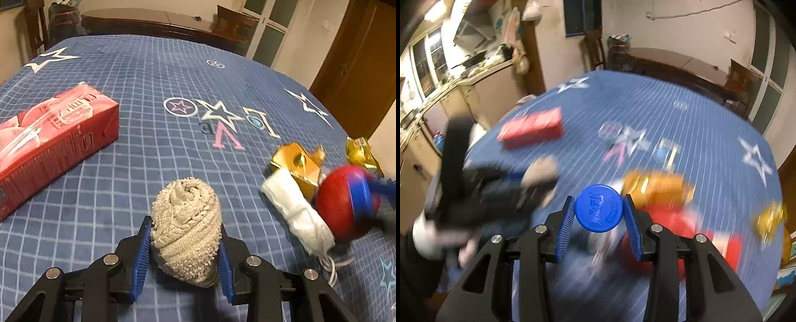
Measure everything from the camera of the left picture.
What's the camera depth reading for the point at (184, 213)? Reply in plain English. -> Approximately 4 inches.
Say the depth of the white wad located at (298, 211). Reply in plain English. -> Approximately 5 inches.
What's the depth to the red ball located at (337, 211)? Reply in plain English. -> Approximately 5 inches.
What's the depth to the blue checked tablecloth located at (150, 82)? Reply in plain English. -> Approximately 10 inches.
